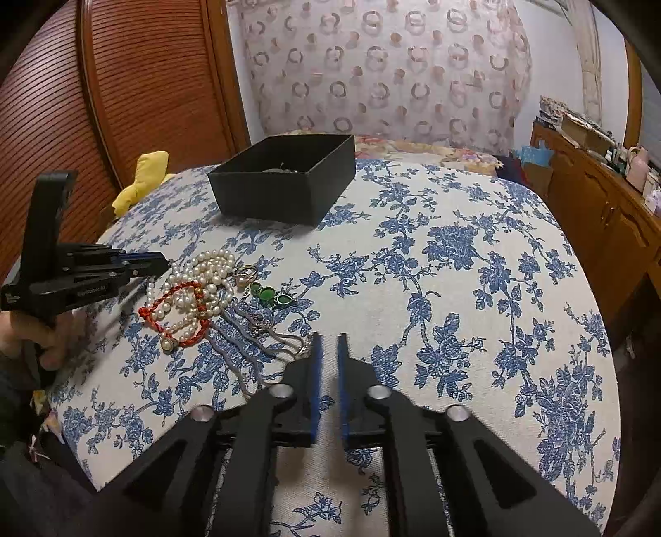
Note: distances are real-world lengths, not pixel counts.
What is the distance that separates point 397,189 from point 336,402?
0.244 meters

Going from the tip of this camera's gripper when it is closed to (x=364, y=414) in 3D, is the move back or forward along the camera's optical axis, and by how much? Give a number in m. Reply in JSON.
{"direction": "back", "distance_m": 0.056}

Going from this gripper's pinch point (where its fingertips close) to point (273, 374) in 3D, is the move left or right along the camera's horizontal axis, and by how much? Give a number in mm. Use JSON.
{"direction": "left", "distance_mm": 35}

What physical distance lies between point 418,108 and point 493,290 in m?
2.013

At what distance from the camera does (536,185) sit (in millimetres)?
1191

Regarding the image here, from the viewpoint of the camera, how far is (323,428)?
4.66 inches

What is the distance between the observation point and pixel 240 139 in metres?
1.375

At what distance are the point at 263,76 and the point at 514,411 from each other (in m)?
2.485

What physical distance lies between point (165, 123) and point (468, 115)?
6.535 feet

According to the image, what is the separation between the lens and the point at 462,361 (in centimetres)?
13.4

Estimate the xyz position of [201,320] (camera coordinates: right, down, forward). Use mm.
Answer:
(-93, 30, 168)

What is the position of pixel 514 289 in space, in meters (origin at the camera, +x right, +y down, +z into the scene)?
(0.147, 0.008, 0.164)

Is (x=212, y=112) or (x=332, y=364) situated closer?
(x=332, y=364)

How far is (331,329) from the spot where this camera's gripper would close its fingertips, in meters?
0.033

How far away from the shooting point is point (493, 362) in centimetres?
12.9

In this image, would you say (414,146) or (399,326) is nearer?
(399,326)

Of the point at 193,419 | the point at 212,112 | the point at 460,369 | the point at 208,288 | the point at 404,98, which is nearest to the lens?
the point at 193,419

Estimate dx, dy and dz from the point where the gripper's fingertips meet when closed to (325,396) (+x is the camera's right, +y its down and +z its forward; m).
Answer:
(-0.003, 0.029, 0.002)

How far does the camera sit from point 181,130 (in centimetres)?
87.4

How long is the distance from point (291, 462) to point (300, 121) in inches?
92.28

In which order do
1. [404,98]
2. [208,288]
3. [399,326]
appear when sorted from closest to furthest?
[399,326] < [208,288] < [404,98]

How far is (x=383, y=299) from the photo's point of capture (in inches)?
6.85

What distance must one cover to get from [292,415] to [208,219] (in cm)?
27.6

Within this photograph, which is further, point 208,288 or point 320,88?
point 320,88

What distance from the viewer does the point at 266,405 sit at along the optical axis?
71 mm

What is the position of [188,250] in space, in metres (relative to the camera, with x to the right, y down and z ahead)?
(-0.150, -0.030, 0.241)

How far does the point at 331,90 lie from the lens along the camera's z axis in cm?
164.2
